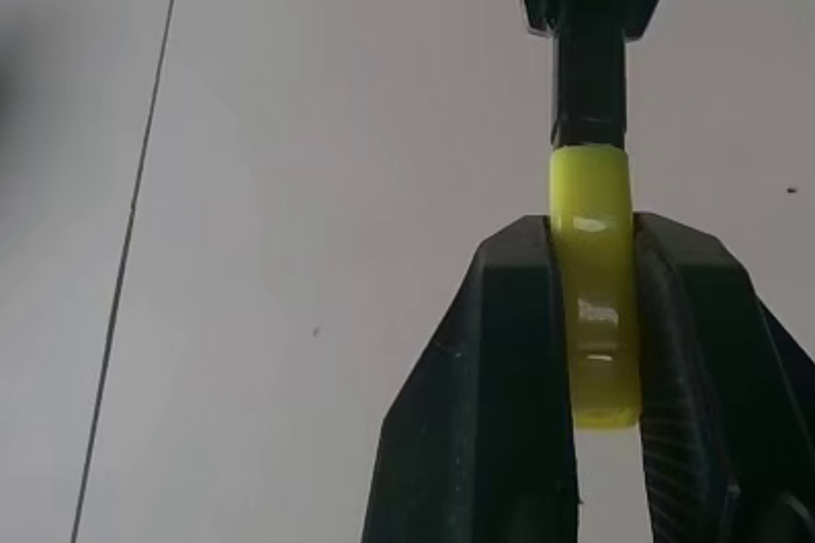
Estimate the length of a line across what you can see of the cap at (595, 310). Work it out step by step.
Actual size: about 3.4 cm
Opposite edges: (587, 146), (601, 431)
Apparent size = sqrt((601 - 587)^2 + (431 - 146)^2) = 285 px
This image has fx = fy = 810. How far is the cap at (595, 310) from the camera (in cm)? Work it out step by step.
Distance = focal length * actual size / apparent size = 810 * 3.4 / 285 = 9.7 cm
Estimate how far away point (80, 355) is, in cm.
25.0
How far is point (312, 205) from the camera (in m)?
0.245
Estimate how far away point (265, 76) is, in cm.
28.1
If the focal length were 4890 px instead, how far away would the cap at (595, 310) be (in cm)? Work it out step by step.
Distance = focal length * actual size / apparent size = 4890 * 3.4 / 285 = 58.3 cm
